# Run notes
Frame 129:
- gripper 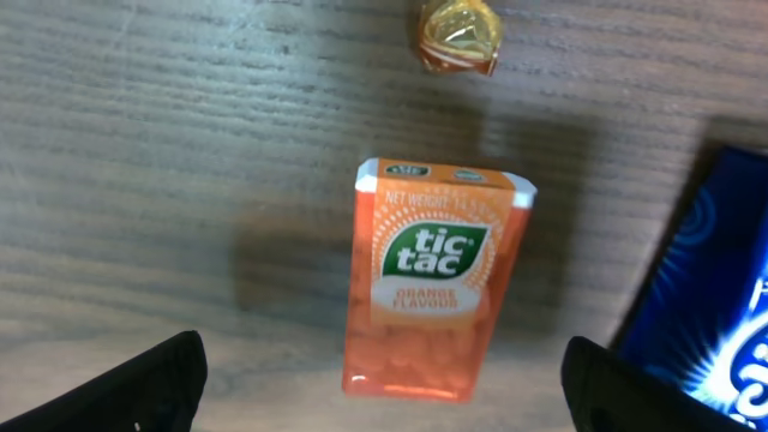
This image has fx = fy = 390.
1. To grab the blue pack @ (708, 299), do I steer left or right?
To grasp the blue pack @ (708, 299), the jaws have to slide right.
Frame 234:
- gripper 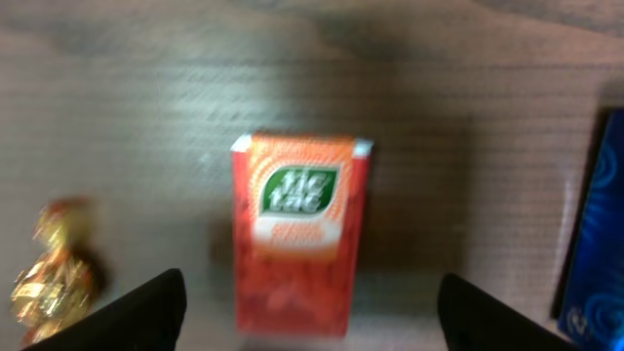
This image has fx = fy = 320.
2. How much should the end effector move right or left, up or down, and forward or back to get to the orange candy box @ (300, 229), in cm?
The move that takes the tool tip to the orange candy box @ (300, 229), in its own frame, is 0.2 cm left, 1.9 cm up and 0.6 cm forward.
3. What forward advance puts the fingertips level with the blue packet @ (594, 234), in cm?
The approach-axis offset between the TCP and the blue packet @ (594, 234) is 1.6 cm.
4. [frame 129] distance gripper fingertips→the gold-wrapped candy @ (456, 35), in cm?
Distance from the fingertips to the gold-wrapped candy @ (456, 35): 7.6 cm.
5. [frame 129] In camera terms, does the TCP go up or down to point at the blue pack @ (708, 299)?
For pointing at the blue pack @ (708, 299), the required shift in the wrist image is up.
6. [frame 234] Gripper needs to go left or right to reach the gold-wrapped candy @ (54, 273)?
The lateral correction needed for the gold-wrapped candy @ (54, 273) is to the left.
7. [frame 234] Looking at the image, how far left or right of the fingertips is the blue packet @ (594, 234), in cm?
To line the gripper up with the blue packet @ (594, 234), it needs to move 9.1 cm right.
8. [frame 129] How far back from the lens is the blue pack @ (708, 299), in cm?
The blue pack @ (708, 299) has a depth from the camera of 8.7 cm.
